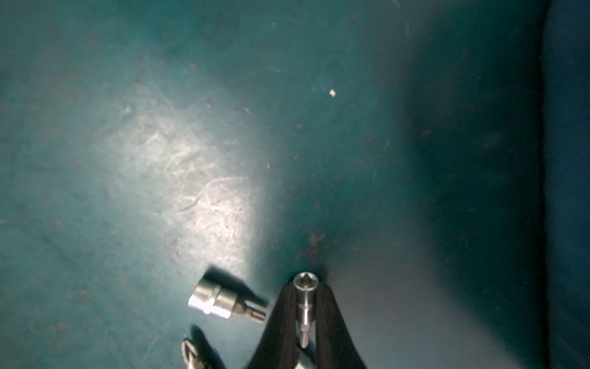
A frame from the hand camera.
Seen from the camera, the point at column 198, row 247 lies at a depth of 3.7in.
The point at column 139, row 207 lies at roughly 3.5in from the camera.
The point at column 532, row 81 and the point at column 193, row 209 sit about 6.0in from each other.
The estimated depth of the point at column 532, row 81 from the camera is 3.4in.
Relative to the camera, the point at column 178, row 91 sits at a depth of 3.2in.
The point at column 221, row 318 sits 4.0in from the camera.
